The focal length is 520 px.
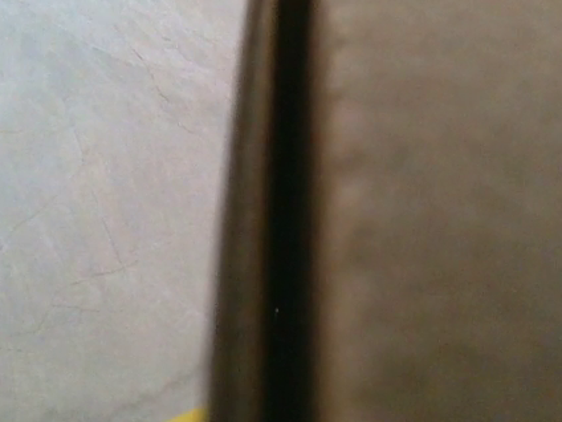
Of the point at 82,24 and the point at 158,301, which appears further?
the point at 82,24

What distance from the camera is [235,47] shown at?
9.20 inches

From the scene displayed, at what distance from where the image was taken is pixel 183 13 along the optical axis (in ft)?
0.731

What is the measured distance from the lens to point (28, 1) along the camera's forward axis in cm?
17.8

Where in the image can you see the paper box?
(491, 244)

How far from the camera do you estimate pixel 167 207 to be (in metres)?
0.176

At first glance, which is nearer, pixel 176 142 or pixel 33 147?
pixel 33 147

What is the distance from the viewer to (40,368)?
0.132 metres

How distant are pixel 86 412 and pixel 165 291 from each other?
4.2 cm

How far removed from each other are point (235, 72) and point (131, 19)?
0.047 meters

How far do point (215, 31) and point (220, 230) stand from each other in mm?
98

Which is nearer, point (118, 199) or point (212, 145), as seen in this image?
point (118, 199)

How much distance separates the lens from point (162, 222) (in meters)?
0.173

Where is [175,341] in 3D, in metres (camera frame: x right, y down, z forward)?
(-0.032, 0.040, 0.157)

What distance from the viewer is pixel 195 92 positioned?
20.7cm

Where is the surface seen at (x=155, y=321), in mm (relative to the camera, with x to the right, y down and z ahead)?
(-38, 34, 156)

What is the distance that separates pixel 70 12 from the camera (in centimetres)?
18.7

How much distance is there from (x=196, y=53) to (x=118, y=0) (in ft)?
0.118
